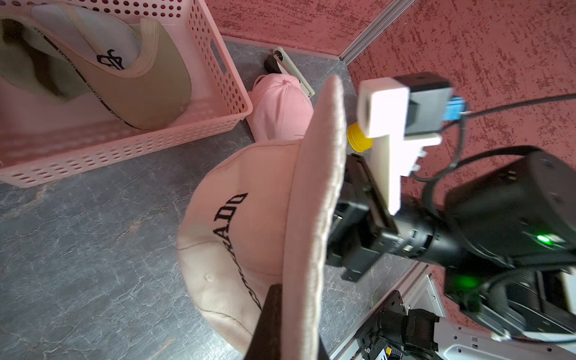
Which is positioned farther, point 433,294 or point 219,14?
point 433,294

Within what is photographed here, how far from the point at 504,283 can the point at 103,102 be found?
1.505 ft

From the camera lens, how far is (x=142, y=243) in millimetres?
311

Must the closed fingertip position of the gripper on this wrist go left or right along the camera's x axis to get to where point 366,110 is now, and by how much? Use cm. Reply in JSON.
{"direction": "right", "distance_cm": 5.3}

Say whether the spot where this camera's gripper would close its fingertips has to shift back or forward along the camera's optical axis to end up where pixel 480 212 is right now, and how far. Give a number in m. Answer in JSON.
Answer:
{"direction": "forward", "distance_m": 0.050}

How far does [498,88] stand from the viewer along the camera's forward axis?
499 mm

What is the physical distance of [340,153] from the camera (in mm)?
73

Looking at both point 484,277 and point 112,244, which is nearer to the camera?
point 484,277

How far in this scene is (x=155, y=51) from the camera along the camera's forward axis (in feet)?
1.160

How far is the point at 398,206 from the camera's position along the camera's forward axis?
15.6cm

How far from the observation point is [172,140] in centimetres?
33.9

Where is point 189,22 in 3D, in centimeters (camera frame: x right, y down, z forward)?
(-20.1, -30.5, 42.2)

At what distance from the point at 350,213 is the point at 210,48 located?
1.363 ft

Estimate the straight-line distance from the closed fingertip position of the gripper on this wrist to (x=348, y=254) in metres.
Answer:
0.080

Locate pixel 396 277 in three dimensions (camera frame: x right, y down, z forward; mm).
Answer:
(335, 281, 613)

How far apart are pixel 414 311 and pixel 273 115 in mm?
504

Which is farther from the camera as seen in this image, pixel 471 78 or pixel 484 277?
pixel 471 78

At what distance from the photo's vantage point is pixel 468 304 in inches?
6.99

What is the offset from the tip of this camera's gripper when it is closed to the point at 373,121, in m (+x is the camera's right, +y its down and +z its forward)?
(0.056, -0.085, 0.033)

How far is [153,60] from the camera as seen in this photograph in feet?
1.152

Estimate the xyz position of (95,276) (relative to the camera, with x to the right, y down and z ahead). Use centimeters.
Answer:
(-26.0, 12.4, 27.5)

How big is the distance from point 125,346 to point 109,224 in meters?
0.158

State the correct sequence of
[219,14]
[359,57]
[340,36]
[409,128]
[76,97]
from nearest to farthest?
[409,128] < [76,97] < [219,14] < [340,36] < [359,57]

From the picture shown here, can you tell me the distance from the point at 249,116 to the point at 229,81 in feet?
0.242

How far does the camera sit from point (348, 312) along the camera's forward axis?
1.590 ft

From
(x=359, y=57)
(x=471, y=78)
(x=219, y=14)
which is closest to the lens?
(x=219, y=14)

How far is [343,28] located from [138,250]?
76.9 cm
